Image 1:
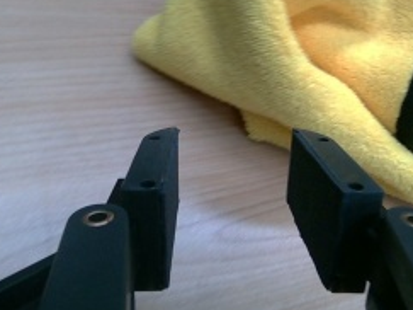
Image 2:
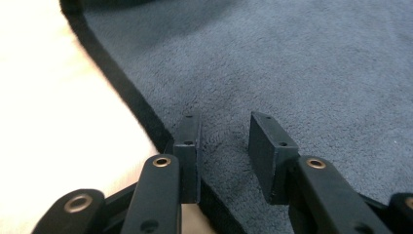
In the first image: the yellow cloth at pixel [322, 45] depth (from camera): 0.166m
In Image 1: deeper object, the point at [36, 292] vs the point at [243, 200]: the point at [243, 200]
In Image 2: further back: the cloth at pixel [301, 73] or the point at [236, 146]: the cloth at pixel [301, 73]
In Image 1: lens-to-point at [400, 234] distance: 0.066m
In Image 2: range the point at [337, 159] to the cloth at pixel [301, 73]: 0.076m
